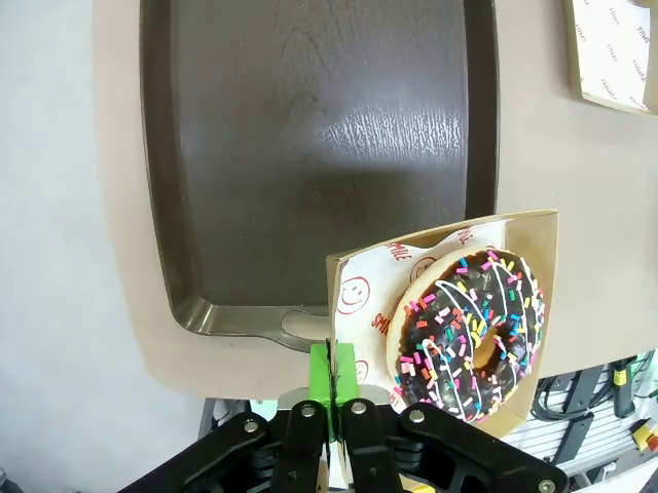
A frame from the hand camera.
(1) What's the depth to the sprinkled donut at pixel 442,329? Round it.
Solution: 15 centimetres
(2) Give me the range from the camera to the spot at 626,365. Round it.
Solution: 52 centimetres
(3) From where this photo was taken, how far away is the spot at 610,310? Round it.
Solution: 36 centimetres
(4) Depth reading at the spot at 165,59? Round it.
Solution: 27 centimetres
